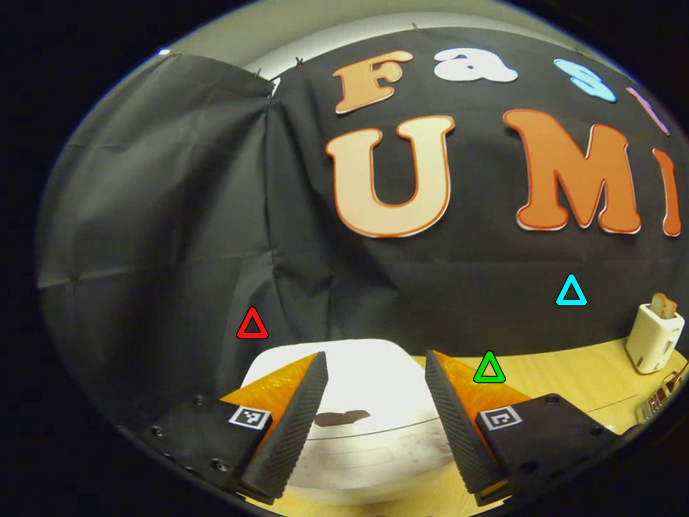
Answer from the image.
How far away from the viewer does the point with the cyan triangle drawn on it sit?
Around 30.7 cm.
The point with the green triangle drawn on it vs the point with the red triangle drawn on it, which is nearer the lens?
The point with the green triangle drawn on it, by the look of it.
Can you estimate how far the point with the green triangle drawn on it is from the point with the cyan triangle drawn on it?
approx 29.9 cm
